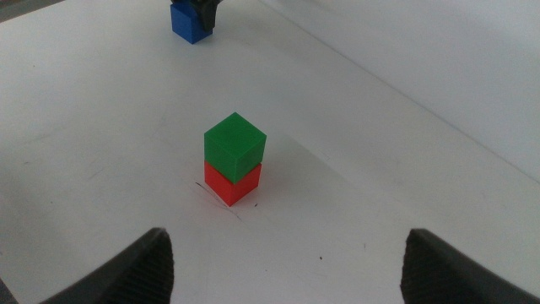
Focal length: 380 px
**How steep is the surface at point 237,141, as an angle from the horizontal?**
Approx. 1 degree.

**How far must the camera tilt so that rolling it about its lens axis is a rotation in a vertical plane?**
Approx. 51 degrees.

